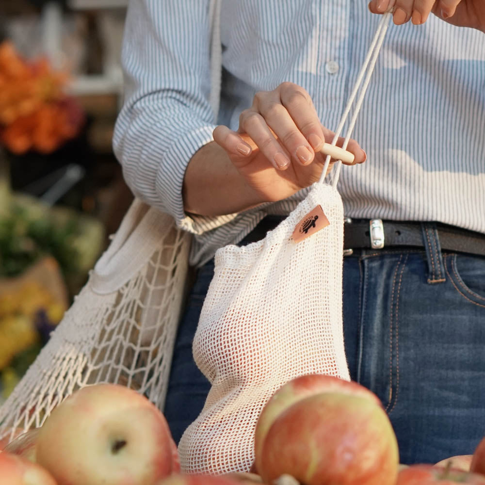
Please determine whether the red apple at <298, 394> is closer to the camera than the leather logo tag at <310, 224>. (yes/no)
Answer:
Yes.
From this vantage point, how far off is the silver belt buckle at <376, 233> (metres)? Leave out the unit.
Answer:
0.938
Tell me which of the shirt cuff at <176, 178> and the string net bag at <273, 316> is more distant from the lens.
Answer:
shirt cuff
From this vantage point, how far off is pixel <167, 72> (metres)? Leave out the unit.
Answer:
1.041
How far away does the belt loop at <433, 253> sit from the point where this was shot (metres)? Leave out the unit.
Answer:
0.928
